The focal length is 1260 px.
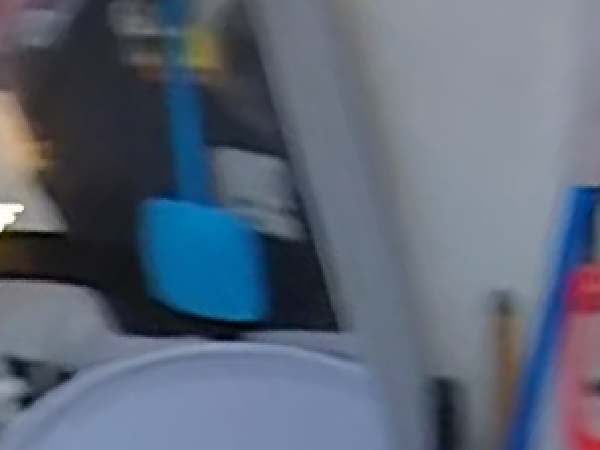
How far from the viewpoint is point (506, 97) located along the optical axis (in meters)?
1.003

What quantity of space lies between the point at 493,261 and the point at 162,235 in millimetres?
321

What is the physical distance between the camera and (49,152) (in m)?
1.230

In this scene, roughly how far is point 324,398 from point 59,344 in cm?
36.7

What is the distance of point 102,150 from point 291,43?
22.8 centimetres

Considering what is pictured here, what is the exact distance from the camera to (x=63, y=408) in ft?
4.757

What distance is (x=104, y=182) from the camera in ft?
4.022

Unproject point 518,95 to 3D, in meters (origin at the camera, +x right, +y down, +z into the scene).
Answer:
(0.169, -0.100, 0.988)

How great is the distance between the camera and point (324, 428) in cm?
139.0

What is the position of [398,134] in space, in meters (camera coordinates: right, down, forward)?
(0.088, -0.081, 1.129)

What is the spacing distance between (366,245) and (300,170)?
11.3 centimetres

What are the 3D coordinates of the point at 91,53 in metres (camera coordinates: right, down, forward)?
(-0.181, -0.149, 1.085)

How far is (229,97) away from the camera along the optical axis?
112.4cm

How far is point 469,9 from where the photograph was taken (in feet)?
3.020

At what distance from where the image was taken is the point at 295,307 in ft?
4.288

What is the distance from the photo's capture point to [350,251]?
1.230 metres
